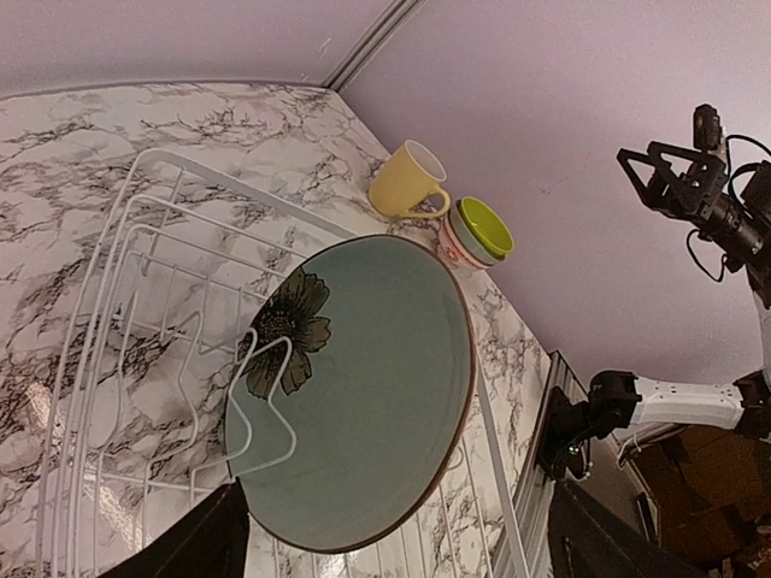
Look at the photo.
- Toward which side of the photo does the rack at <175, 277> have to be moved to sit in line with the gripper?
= right
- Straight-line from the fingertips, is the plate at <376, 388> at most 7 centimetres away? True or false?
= false
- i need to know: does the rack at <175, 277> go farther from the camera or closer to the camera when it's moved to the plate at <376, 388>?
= closer
